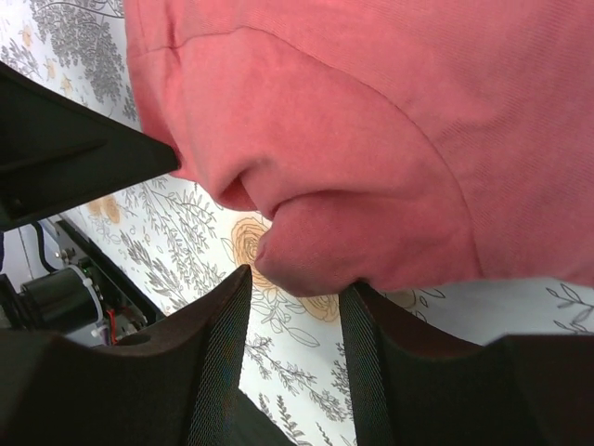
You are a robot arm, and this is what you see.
| the shirt near (353, 232) from gripper fingertips | 4.1 centimetres |
